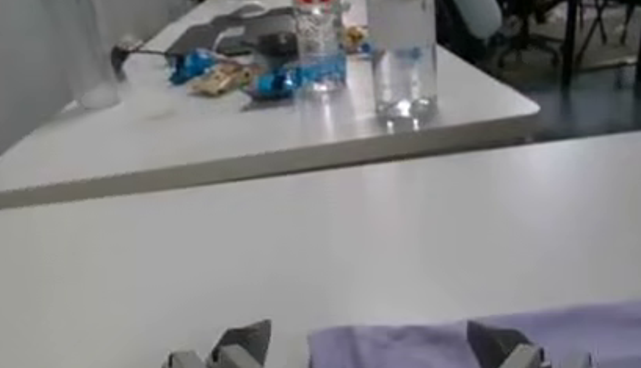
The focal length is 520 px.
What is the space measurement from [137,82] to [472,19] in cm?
155.4

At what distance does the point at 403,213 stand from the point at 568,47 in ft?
9.91

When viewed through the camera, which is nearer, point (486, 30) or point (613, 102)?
point (486, 30)

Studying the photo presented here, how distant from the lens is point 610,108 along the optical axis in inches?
104.20

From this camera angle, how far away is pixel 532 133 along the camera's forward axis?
1.676ft

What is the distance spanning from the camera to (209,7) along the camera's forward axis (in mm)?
1853

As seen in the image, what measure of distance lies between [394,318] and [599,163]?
23.4cm

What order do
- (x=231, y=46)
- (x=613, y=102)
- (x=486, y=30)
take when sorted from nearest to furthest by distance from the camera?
1. (x=231, y=46)
2. (x=486, y=30)
3. (x=613, y=102)

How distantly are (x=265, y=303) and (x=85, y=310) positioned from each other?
0.356 ft

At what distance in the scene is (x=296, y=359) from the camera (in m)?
0.25

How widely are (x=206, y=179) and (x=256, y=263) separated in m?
0.20

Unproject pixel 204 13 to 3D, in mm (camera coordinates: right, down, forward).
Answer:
(-374, -550, 1713)

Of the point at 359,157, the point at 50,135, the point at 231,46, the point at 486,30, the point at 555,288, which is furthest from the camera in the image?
the point at 486,30

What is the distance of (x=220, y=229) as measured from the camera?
0.37 metres

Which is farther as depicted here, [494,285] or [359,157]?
[359,157]

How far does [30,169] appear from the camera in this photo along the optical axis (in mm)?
541

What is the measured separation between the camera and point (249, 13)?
143.9 centimetres

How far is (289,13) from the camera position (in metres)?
1.37

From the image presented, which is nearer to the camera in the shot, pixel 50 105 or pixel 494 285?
pixel 494 285

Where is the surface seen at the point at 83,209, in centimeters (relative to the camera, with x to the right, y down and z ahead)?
(-19.6, 2.1, 43.2)

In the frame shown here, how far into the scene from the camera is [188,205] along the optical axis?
1.361 ft

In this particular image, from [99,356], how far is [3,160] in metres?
0.41

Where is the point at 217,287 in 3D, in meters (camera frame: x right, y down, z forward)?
(-0.062, 0.062, 0.310)
